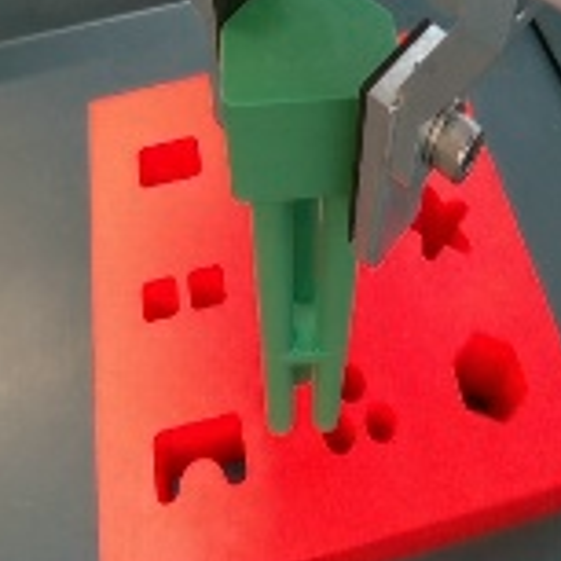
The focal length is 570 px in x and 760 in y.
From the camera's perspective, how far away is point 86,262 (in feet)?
1.202

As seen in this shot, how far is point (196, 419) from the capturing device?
27.0 cm

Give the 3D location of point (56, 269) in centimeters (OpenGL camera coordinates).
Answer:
(-14.3, 0.5, -36.4)

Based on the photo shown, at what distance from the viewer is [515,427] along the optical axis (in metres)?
0.265

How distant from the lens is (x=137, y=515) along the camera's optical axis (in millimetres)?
253

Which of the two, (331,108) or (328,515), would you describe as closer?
(331,108)

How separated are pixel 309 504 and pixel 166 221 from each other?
0.139 metres

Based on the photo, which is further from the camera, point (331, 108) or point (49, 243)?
point (49, 243)

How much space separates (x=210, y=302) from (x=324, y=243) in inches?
5.99

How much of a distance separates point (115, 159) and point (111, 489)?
148mm

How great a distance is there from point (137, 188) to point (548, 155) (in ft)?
0.908

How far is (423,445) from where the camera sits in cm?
26.3

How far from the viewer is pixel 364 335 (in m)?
0.286

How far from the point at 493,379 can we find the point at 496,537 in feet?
0.198

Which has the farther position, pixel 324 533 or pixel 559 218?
pixel 559 218

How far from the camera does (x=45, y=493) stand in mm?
306

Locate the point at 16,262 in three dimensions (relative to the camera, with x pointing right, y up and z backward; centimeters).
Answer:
(-17.0, 0.9, -36.8)

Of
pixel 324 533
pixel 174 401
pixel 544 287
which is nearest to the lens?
pixel 324 533

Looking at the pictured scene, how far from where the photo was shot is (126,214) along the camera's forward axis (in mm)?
319

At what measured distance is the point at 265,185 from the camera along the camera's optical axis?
144mm

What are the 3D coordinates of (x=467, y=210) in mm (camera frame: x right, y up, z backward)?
(104, 29, -318)

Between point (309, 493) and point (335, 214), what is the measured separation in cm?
12.2

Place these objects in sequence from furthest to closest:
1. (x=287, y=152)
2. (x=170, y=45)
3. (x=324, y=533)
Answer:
(x=170, y=45) > (x=324, y=533) > (x=287, y=152)
